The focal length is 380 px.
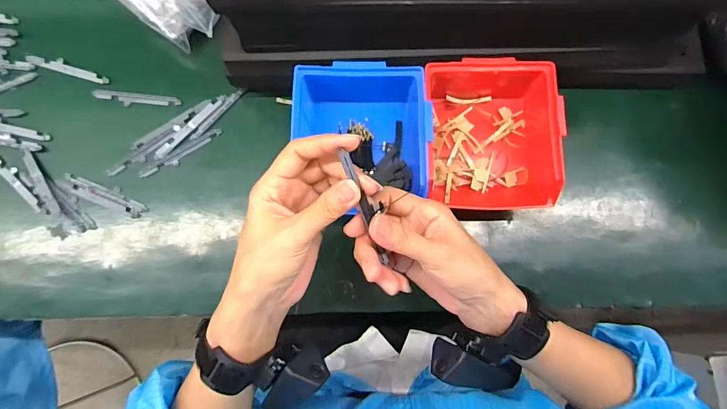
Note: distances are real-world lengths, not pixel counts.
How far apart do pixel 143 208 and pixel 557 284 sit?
1.407 ft

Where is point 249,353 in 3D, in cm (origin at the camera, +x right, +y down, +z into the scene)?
(-8.4, 11.1, 28.5)

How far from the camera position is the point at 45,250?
0.386m

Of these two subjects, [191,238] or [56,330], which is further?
[56,330]

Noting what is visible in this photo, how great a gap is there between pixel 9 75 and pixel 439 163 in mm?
474

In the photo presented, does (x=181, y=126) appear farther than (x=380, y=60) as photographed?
Yes

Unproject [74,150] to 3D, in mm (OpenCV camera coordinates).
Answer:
(-304, -57, 405)

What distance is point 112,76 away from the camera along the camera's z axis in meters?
0.424

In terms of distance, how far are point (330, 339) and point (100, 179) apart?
32.3 cm

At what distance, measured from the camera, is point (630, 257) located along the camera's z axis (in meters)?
0.394

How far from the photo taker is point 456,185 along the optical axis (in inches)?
15.49

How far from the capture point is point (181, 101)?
417mm

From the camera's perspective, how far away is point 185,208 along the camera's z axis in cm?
39.9

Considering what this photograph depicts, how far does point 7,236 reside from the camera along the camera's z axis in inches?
15.32

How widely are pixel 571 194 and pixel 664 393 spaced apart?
0.190m

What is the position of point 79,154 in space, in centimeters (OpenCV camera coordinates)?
(-29.8, -5.3, 40.4)

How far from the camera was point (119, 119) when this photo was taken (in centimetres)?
40.8

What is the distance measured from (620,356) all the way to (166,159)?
461 mm

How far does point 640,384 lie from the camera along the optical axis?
30.3cm

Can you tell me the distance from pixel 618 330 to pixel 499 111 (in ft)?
0.787

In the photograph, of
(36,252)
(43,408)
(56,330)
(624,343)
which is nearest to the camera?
(624,343)

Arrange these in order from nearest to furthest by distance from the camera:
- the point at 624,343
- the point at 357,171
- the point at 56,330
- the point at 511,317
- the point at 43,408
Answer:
the point at 357,171 → the point at 511,317 → the point at 624,343 → the point at 43,408 → the point at 56,330

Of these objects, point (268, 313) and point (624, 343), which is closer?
point (268, 313)
